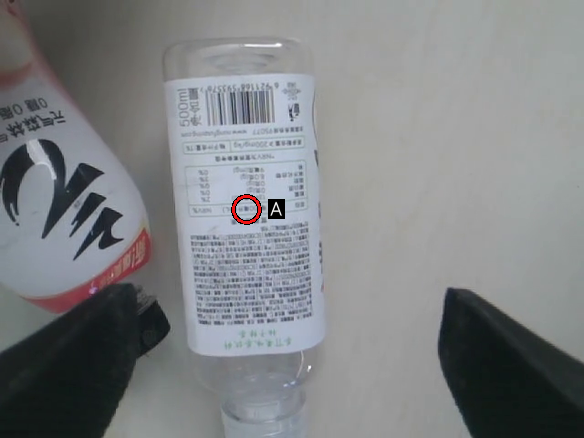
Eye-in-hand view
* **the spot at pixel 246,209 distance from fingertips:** 6.2 cm
